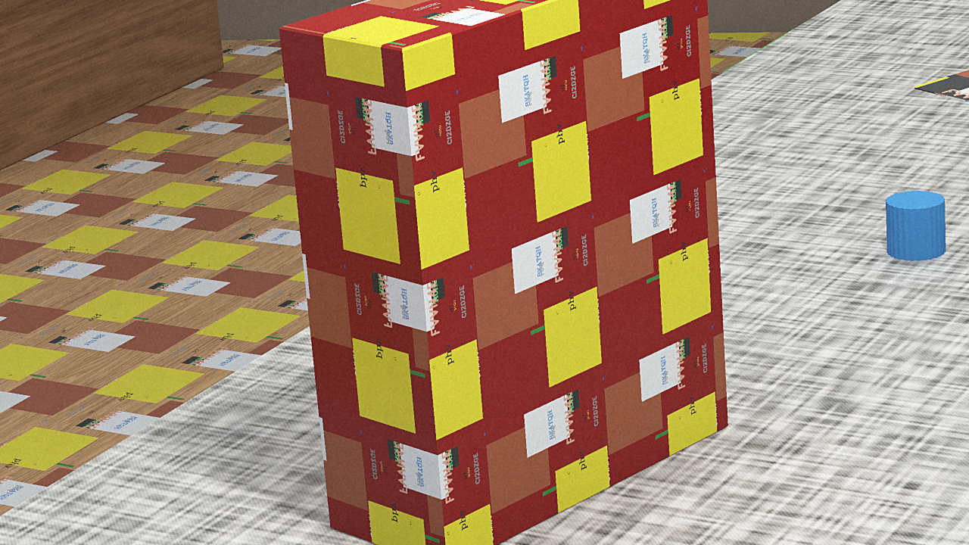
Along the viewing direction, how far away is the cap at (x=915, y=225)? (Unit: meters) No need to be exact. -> 1.3
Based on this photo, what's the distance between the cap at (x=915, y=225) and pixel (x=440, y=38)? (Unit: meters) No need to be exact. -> 0.4
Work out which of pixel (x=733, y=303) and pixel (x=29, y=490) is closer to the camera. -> pixel (x=733, y=303)
